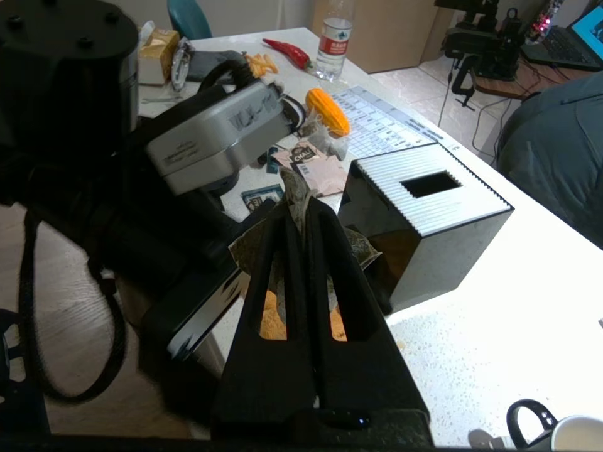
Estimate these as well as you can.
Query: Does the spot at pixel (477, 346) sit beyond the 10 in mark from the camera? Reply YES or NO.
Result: YES
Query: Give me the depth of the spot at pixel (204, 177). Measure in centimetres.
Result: It's about 16.8 cm away.
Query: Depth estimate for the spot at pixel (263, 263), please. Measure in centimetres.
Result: Approximately 10.5 cm.
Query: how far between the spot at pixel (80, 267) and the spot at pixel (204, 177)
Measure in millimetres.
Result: My estimate is 1550 mm.
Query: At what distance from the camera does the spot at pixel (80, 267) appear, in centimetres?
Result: It's roughly 147.5 cm from the lens.
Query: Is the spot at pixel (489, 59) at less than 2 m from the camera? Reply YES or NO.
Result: YES
